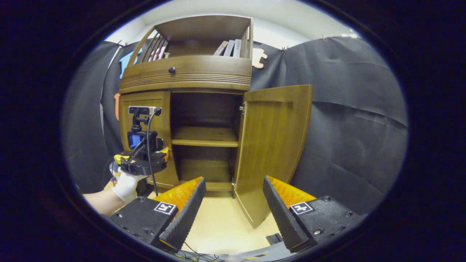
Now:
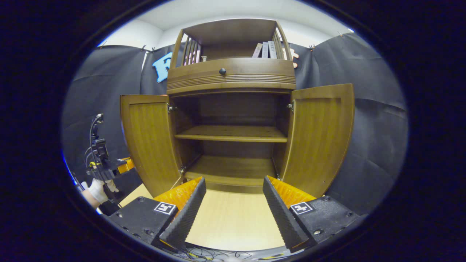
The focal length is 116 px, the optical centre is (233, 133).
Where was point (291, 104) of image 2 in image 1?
[242, 107]
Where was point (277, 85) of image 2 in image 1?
[229, 86]
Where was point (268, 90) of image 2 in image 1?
[218, 90]
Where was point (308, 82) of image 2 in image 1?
[271, 84]
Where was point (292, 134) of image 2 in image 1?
[242, 138]
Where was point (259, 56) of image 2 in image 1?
[221, 54]
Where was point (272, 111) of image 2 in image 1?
[228, 112]
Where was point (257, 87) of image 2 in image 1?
[206, 87]
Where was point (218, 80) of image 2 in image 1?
[167, 79]
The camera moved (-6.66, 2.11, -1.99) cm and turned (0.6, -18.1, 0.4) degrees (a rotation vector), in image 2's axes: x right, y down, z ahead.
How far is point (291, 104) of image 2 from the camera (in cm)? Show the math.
Match in image 1: (242, 107)
Lens distortion: too large to triangulate
Depth ≈ 39.7 cm
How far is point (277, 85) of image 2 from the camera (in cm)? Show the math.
Match in image 1: (229, 86)
Lens distortion: too large to triangulate
Depth ≈ 38.3 cm
